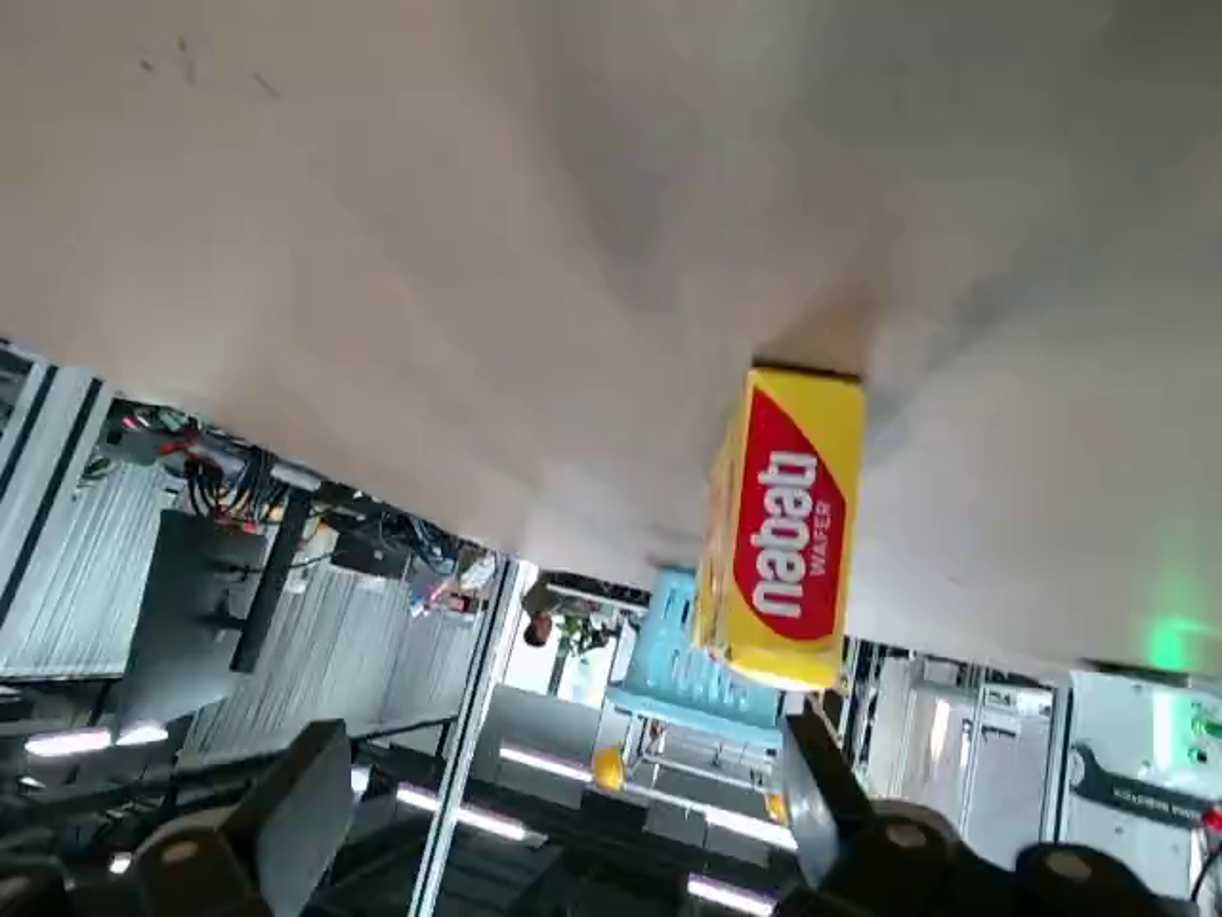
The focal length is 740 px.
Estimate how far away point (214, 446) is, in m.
0.816
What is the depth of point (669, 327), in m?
0.228
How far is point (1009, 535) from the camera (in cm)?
37.5
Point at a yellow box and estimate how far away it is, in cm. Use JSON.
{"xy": [779, 526], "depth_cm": 21.4}
